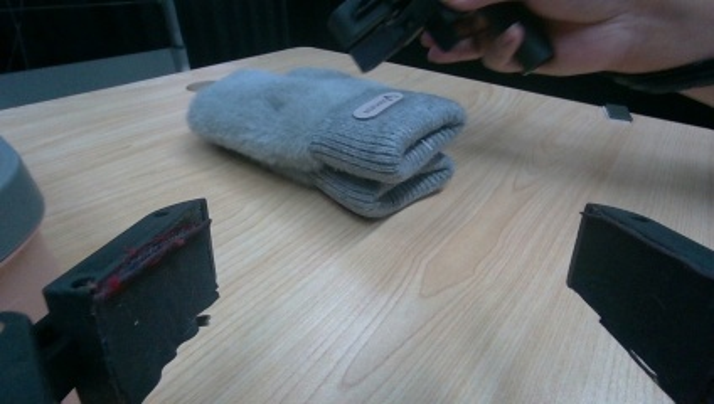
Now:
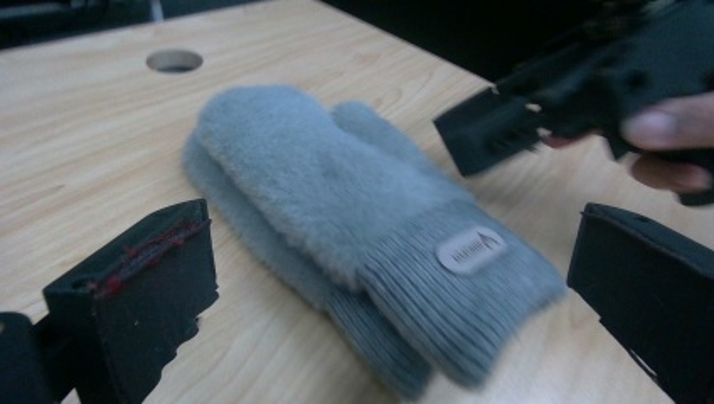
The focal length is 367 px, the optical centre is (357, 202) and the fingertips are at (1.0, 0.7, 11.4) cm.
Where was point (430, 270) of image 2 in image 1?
[350, 124]
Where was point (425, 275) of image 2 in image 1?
[347, 127]
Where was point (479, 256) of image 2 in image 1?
[382, 106]
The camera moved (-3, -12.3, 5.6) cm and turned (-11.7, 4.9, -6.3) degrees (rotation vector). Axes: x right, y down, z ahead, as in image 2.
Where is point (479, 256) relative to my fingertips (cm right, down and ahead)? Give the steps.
Match in image 1: (382, 106)
Lens distortion: small
Without the rotation = (382, 106) rotated by (11.7, -4.9, 6.3) degrees = (367, 23)
Parallax in y = 23 - 256 = -233 px
Pixels from centre = 23 - 202 = -179 px
Depth = (focal length * move down - pixels from centre * move ahead) / parallax = (367 * (-12.3) - (-179) * 5.6) / (-233) = (-4514.1 - (-1002.4)) / (-233) = -3511.7 / (-233) = 15.1 cm
Right of the camera = (x - centre x) * depth / focal length = (479 - 357) * 15.1 / 367 = 5.0 cm
Down from the camera = (y - centre y) * depth / focal length = (256 - 202) * 15.1 / 367 = 2.2 cm
From the fingertips = (right, down, depth) - fingertips = (5.0, 2.2, 15.1) - (1.0, 0.7, 11.4) = (4.0, 1.5, 3.7) cm
Is that point where the fingertips would close? no
